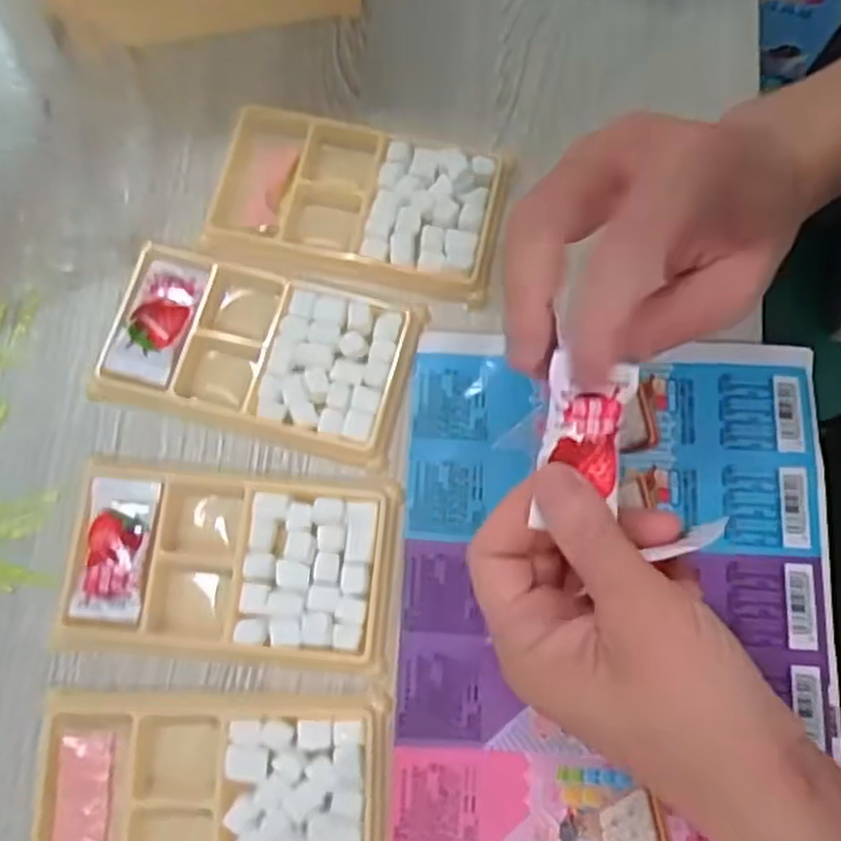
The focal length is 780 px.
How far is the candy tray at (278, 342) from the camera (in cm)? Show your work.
Endpoints: (115, 317), (404, 391)
Physical span: about 13.1 cm
Apparent span = sqrt((404 - 115)^2 + (391 - 317)^2) = 298 px
Depth = focal length * physical span / apparent span = 780 * 13.1 / 298 = 34.3 cm
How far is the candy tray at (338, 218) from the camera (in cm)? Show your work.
Endpoints: (218, 181), (497, 238)
Physical span: about 13.2 cm
Apparent span = sqrt((497 - 218)^2 + (238 - 181)^2) = 285 px
Depth = focal length * physical span / apparent span = 780 * 13.2 / 285 = 36.1 cm
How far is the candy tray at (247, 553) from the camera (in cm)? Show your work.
Endpoints: (69, 551), (395, 582)
Physical span: about 13.5 cm
Apparent span = sqrt((395 - 69)^2 + (582 - 551)^2) = 327 px
Depth = focal length * physical span / apparent span = 780 * 13.5 / 327 = 32.2 cm
